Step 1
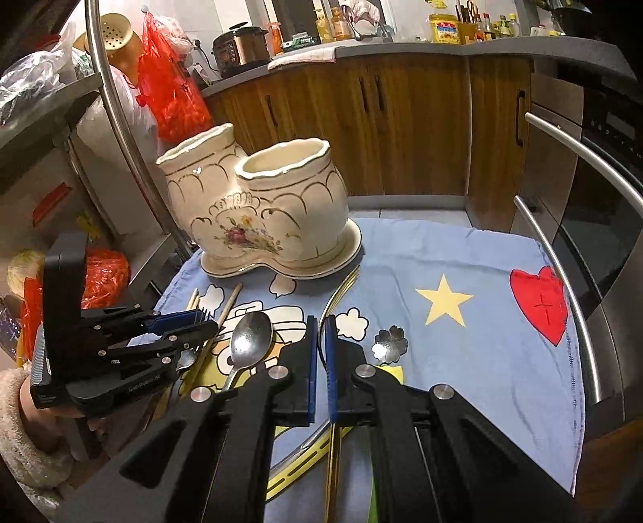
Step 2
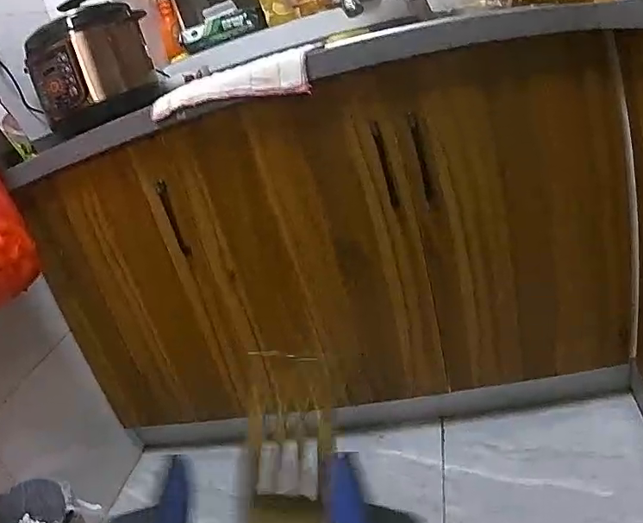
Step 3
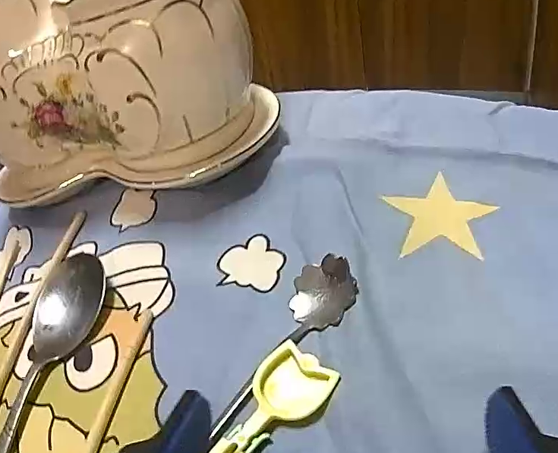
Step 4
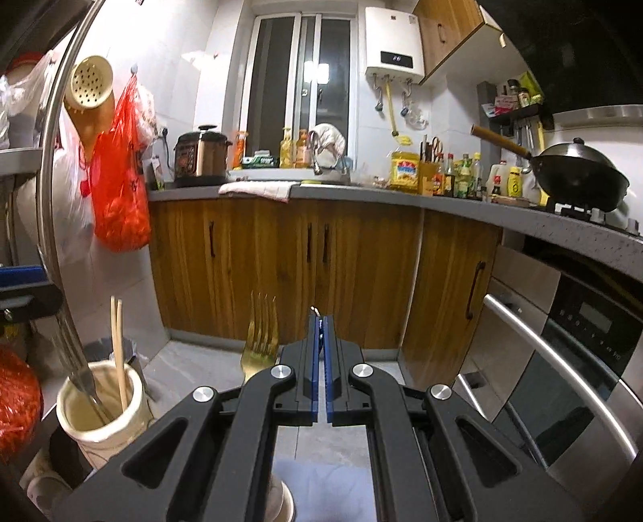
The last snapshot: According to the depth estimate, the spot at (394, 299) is 100.9cm from the camera.
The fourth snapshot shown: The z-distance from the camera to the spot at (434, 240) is 78.2cm.
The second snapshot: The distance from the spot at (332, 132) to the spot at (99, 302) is 61.7cm.
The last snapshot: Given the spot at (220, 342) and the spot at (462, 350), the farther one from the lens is the spot at (220, 342).
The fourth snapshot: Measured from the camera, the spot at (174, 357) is 102.3cm away.
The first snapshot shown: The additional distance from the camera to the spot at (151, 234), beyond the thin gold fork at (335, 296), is 31.2cm.
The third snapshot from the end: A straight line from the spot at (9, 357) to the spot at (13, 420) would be 13.0cm long.
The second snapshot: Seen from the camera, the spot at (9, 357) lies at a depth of 91.9cm.
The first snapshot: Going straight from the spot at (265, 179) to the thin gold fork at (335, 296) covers 12.0cm.
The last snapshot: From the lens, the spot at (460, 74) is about 89.6cm away.
